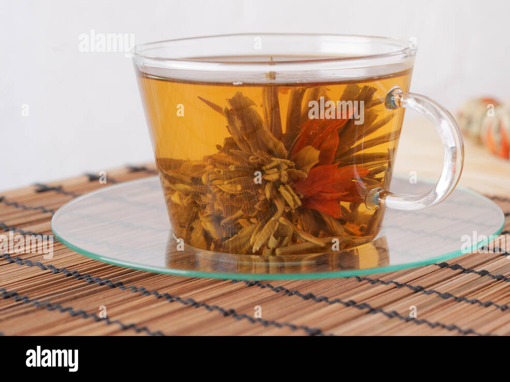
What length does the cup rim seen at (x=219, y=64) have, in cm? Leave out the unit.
9.6
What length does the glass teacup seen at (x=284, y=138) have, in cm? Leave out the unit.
10.7
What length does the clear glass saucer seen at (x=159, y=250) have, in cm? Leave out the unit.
15.6
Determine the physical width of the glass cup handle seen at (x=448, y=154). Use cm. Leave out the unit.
3.4
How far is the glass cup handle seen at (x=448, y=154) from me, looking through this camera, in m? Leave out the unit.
0.382
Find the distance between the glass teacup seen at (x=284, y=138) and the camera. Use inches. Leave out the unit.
14.3
